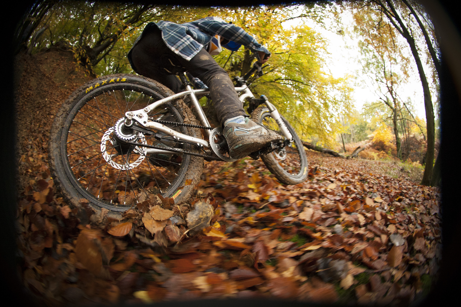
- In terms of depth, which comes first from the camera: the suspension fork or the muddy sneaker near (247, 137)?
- The muddy sneaker
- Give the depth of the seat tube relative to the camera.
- About 1.057 m
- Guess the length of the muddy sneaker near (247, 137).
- About 0.226 m
